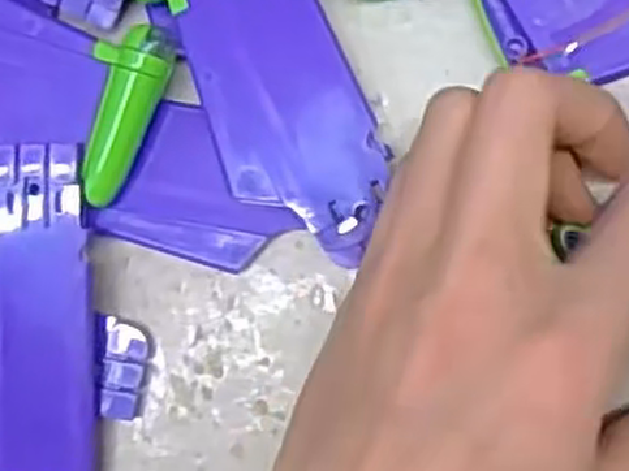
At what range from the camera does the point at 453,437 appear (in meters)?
0.193

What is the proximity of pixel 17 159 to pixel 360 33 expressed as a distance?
8.7cm

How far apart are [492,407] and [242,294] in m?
0.082

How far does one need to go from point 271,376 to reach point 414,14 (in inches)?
3.83

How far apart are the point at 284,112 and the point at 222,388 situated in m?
0.070

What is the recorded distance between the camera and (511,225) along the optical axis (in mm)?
200

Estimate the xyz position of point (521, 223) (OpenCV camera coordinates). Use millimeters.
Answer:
(43, -2, 200)

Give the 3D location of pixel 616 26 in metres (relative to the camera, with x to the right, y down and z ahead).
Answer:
(0.074, -0.051, 0.232)

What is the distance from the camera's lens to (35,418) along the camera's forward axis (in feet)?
0.826

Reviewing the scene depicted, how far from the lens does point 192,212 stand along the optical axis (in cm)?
24.9

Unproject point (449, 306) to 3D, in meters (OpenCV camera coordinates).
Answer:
(0.027, 0.014, 0.198)

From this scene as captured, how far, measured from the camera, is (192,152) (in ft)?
0.815

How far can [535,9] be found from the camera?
9.30 inches

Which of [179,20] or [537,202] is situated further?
[179,20]

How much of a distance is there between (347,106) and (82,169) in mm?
65

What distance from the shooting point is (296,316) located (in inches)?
9.86

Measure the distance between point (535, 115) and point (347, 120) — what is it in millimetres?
56

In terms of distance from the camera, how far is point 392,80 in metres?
0.248

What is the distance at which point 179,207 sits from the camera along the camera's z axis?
0.249 m

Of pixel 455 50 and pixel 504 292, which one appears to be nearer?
pixel 504 292

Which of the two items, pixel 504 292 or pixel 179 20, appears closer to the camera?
pixel 504 292
